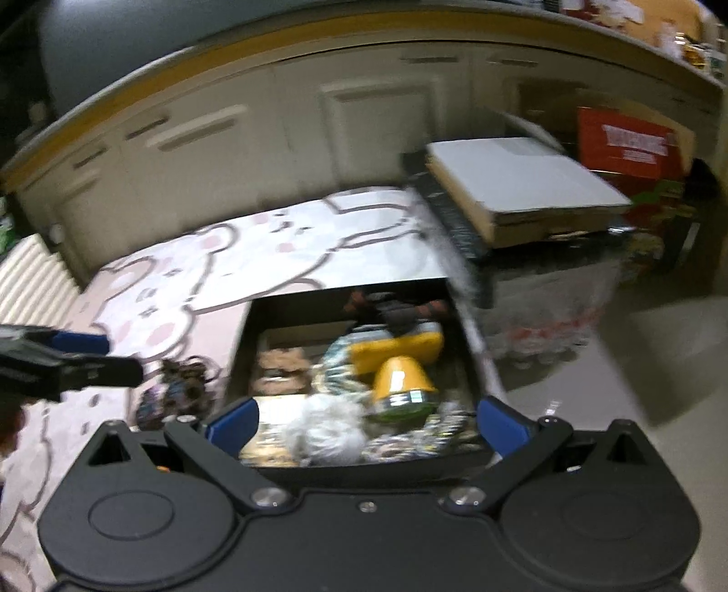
point (657, 297) z-depth = 554 millimeters
point (463, 152) distance from lens = 428 millimeters
measured distance point (210, 51) to point (191, 347) = 478 millimeters
